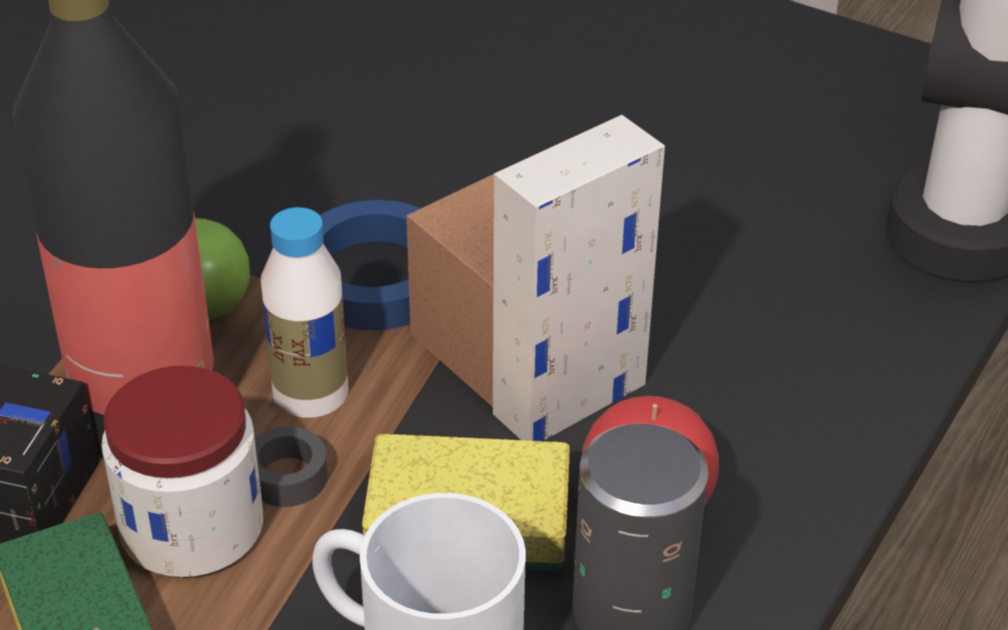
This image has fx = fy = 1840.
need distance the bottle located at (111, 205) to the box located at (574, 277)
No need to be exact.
26 centimeters
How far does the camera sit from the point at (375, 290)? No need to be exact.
119 centimeters
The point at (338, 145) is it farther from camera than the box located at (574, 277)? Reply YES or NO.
YES
